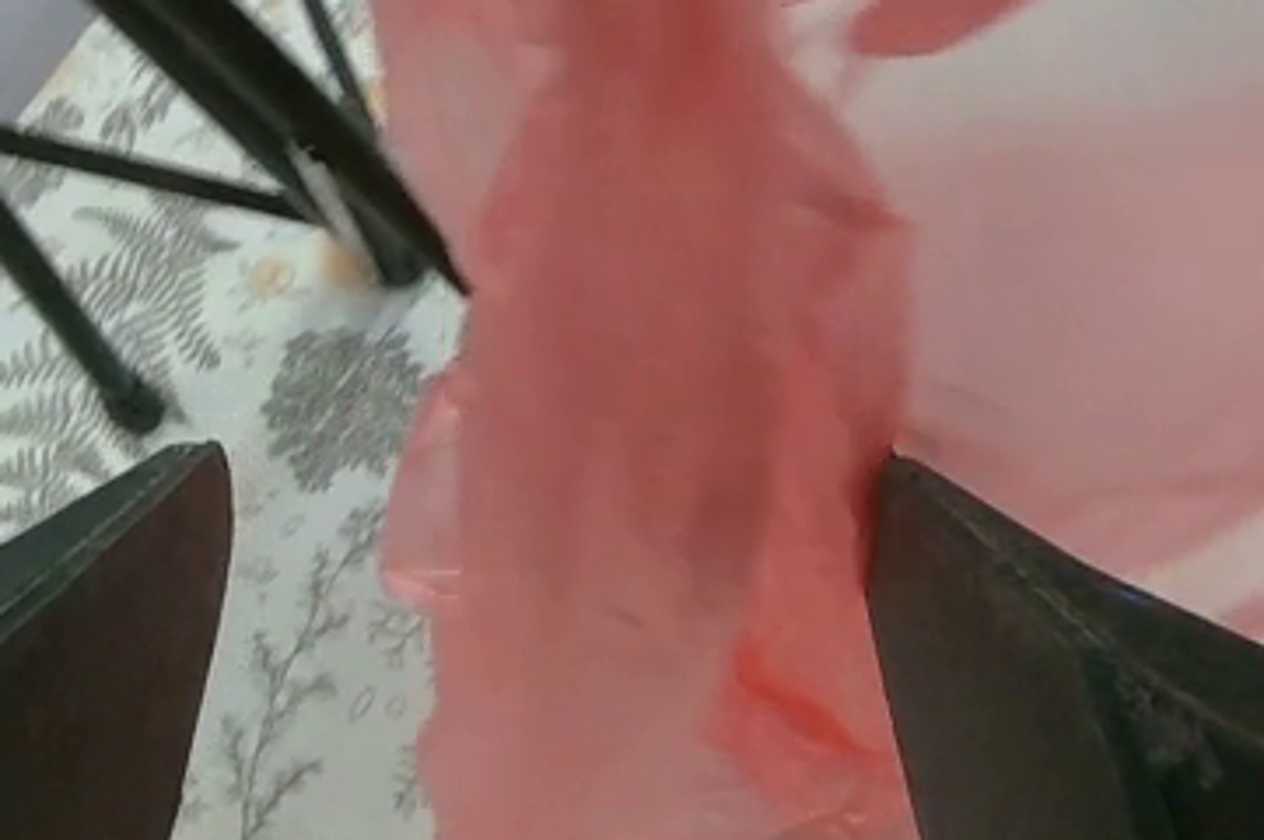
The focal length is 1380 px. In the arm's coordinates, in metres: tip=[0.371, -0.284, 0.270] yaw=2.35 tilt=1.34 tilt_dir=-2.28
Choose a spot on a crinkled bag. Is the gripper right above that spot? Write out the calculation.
Crinkled bag: pixel (1139, 103)
Where the gripper would land: (843, 777)
Gap right in the image ≈ 0.103 m
Gap up in the image ≈ 0.185 m
Image right, in the arm's axes = (cos(yaw), sin(yaw)) = (cos(2.35), sin(2.35)) = (-0.703, 0.711)
Image up, in the arm's axes = (-sin(yaw), cos(yaw)) = (-0.711, -0.703)
Move = gap right * image right + gap up * image up = 0.103 * (-0.703, 0.711) + 0.185 * (-0.711, -0.703) = (-0.204, -0.057) m
New position = tip + move = (0.371, -0.284) + (-0.204, -0.057) = (0.167, -0.341) m
Length of the move = sqrt((-0.204)^2 + (-0.057)^2) = 0.212 m
Lined up (within 0.02 m)? 0.212 >= 0.02, so no
